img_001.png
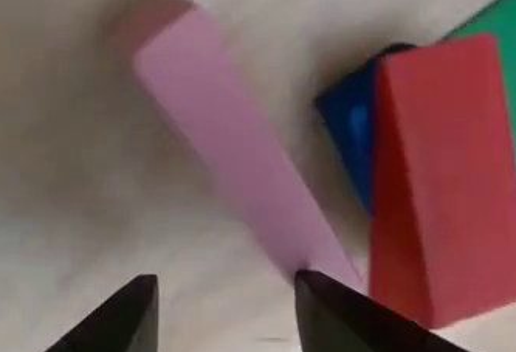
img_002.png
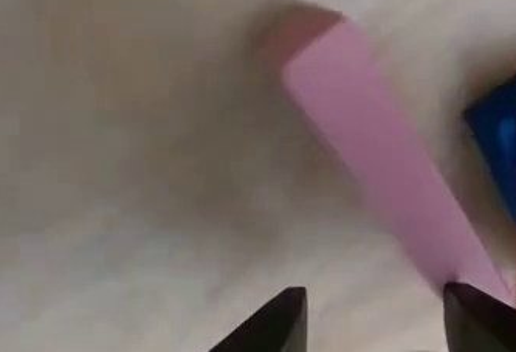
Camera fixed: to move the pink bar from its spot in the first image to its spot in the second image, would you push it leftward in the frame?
No.
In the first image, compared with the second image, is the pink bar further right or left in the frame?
Left.
